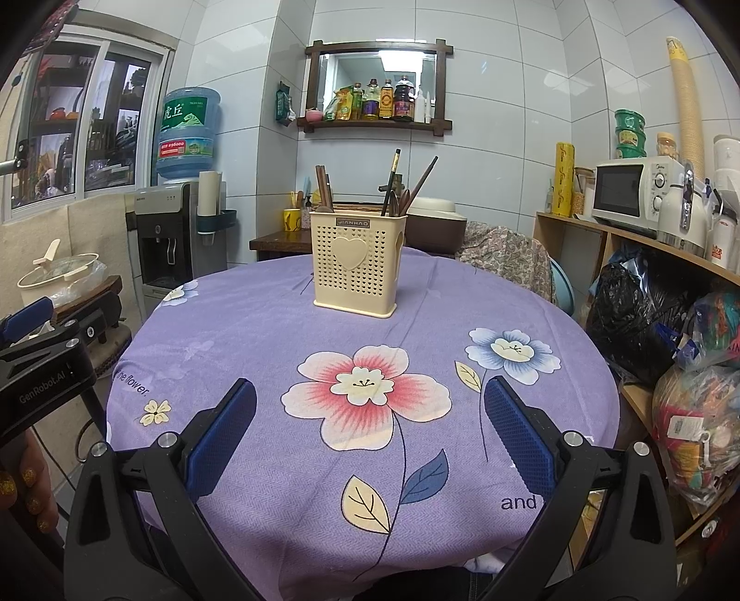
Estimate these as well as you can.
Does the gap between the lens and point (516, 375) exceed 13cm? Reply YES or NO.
YES

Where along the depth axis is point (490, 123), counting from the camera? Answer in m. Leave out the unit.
1.147

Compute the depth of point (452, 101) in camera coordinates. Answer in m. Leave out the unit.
1.139

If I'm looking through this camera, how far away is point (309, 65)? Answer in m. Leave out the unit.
1.140

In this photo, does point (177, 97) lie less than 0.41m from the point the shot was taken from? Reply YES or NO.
NO

